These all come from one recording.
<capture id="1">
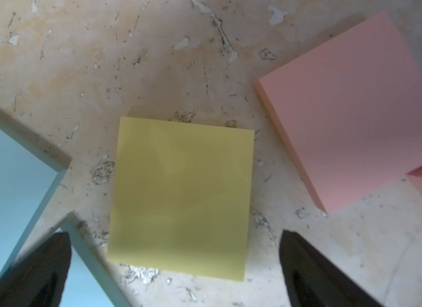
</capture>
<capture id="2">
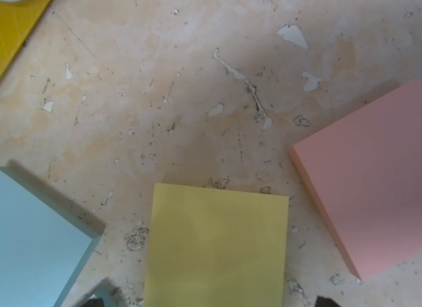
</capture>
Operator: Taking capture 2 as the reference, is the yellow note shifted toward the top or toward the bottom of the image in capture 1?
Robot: Toward the top
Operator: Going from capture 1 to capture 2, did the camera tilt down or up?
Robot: Up
